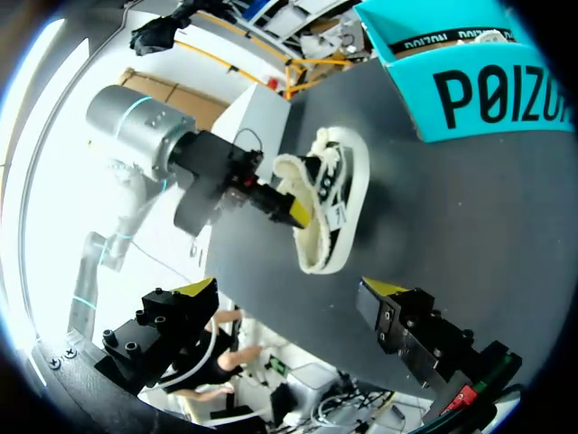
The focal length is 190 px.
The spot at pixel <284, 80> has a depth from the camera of 190.0 centimetres.
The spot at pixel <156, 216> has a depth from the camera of 129.0 centimetres.
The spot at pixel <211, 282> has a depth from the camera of 10.0 centimetres.
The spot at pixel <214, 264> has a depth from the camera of 69.9 centimetres.
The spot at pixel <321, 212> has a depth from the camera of 24.8 centimetres.
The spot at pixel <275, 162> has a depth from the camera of 26.7 centimetres.
